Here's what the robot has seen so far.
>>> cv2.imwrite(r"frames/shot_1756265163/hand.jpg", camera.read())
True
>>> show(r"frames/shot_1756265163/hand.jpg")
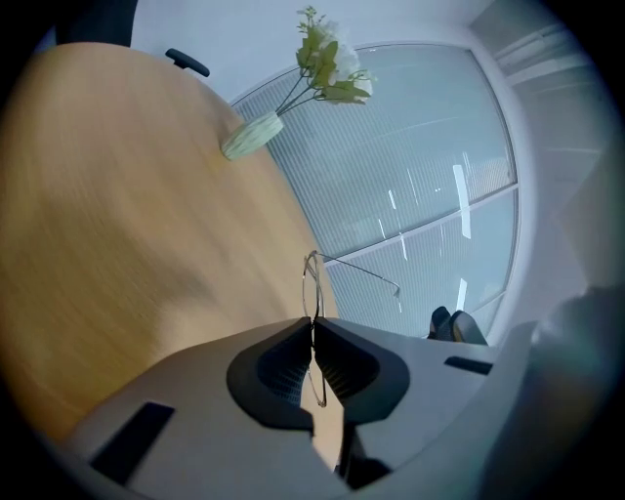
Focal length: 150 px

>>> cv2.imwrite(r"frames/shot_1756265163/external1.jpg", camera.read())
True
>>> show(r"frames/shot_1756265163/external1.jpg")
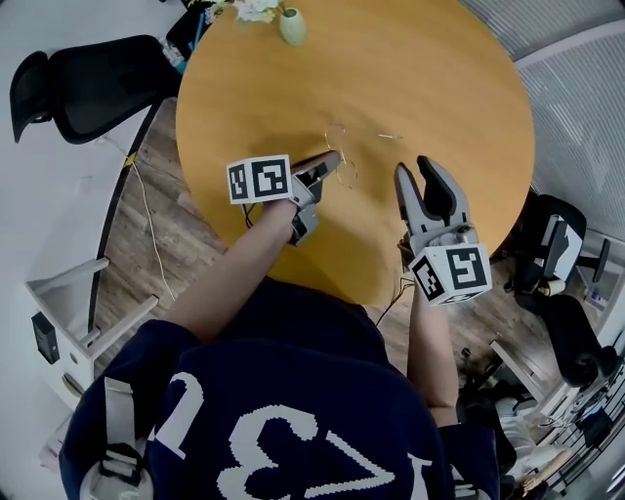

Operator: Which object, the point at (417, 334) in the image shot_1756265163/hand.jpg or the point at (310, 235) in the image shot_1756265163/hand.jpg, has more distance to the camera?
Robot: Between the point at (417, 334) in the image shot_1756265163/hand.jpg and the point at (310, 235) in the image shot_1756265163/hand.jpg, the greater distance from the camera belongs to the point at (417, 334) in the image shot_1756265163/hand.jpg.
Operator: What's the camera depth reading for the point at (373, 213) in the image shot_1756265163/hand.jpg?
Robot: From the lens, the point at (373, 213) in the image shot_1756265163/hand.jpg is about 75.7 centimetres away.
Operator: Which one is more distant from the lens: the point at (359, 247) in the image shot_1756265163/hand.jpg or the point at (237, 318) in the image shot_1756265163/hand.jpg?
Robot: Between the point at (359, 247) in the image shot_1756265163/hand.jpg and the point at (237, 318) in the image shot_1756265163/hand.jpg, the one lying at greater depth is the point at (359, 247) in the image shot_1756265163/hand.jpg.
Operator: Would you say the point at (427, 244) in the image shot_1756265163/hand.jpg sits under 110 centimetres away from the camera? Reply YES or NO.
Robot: YES
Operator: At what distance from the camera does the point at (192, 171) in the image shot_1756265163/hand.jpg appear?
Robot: The camera is separated from the point at (192, 171) in the image shot_1756265163/hand.jpg by 15.8 centimetres.
